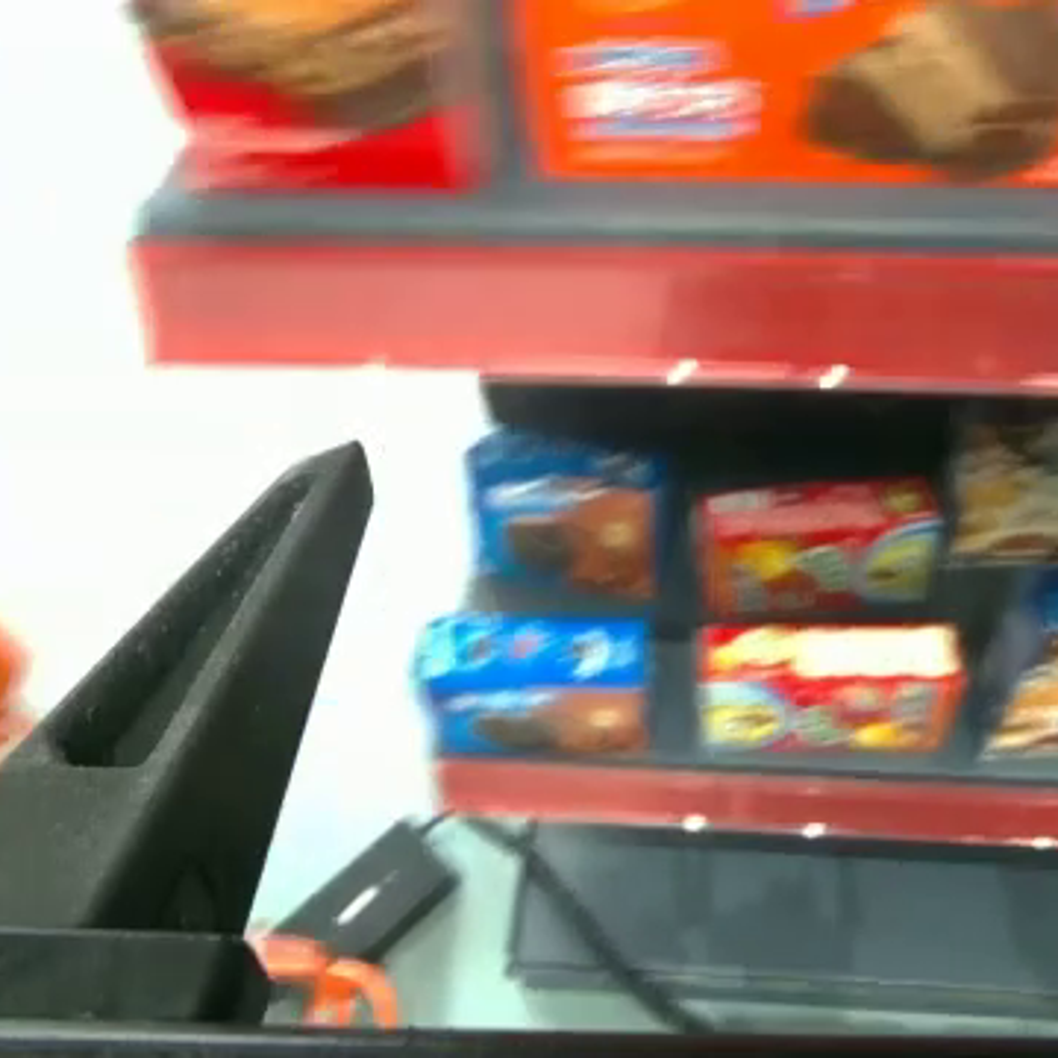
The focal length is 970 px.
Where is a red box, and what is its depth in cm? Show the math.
Pixel: (806, 689)
Edges: (700, 689), (962, 689)
Size in pixels = 962 - 700 = 262 px
Physical size ~ 14.8 cm
Distance from the camera = focal length * physical size / size in pixels = 970 * 14.8 / 262 = 54.8 cm
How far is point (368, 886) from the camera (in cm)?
96.9
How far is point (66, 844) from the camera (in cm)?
7.0
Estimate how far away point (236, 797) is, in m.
0.089
